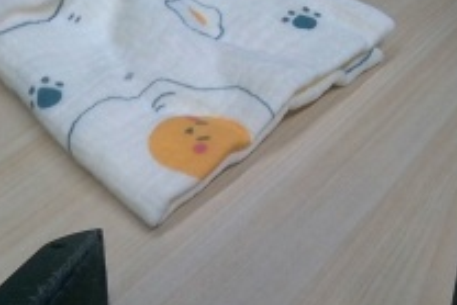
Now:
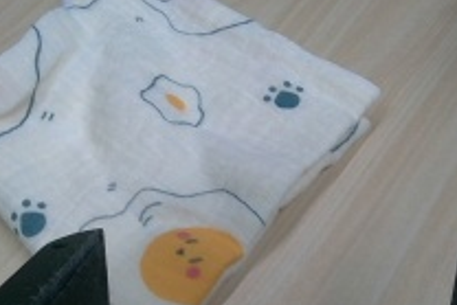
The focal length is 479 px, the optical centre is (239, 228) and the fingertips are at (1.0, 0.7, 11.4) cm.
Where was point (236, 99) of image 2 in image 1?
[256, 19]
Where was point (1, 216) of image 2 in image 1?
[18, 93]
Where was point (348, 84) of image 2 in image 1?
[364, 14]
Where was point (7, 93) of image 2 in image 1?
out of view
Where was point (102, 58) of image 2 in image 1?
out of view
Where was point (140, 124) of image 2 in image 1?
[163, 25]
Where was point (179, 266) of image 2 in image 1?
[186, 142]
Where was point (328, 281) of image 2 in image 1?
[332, 178]
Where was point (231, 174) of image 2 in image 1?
[245, 72]
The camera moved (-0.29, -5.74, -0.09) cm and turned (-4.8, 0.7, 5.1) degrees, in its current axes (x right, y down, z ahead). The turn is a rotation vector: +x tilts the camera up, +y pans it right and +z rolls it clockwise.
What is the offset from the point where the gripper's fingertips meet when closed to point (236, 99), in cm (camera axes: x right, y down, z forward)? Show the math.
Match in image 1: (256, 19)
Lens distortion: small
With the camera's turn undone = (256, 19) rotated by (4.8, -0.7, -5.1) degrees = (229, -31)
Parallax in y = -31 - 99 = -130 px
Pixels from centre = -31 - 228 = -259 px
Depth = (focal length * move down - pixels from centre * move ahead) / parallax = (479 * (-5.74) - (-259) * (-0.09)) / (-130) = (-2749.46 - 23.31) / (-130) = -2772.77 / (-130) = 21.3 cm
Right of the camera = (x - centre x) * depth / focal length = (236 - 239) * 21.3 / 479 = -0.1 cm
Down from the camera = (y - centre y) * depth / focal length = (99 - 228) * 21.3 / 479 = -5.7 cm
From the fingertips = (right, down, depth) - fingertips = (-0.1, -5.7, 21.3) - (1.0, 0.7, 11.4) = (-1.1, -6.4, 9.9) cm
Between the fingers? no
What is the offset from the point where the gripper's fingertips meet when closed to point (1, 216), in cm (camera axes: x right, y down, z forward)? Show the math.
Match in image 1: (18, 93)
Lens distortion: small
With the camera's turn undone = (18, 93) rotated by (4.8, -0.7, -5.1) degrees = (-8, 69)
Parallax in y = 69 - 216 = -147 px
Pixels from centre = 69 - 228 = -159 px
Depth = (focal length * move down - pixels from centre * move ahead) / parallax = (479 * (-5.74) - (-159) * (-0.09)) / (-147) = (-2749.46 - 14.31) / (-147) = -2763.77 / (-147) = 18.8 cm
Right of the camera = (x - centre x) * depth / focal length = (1 - 239) * 18.8 / 479 = -9.3 cm
Down from the camera = (y - centre y) * depth / focal length = (216 - 228) * 18.8 / 479 = -0.5 cm
From the fingertips = (right, down, depth) - fingertips = (-9.3, -0.5, 18.8) - (1.0, 0.7, 11.4) = (-10.3, -1.2, 7.4) cm
Between the fingers? no
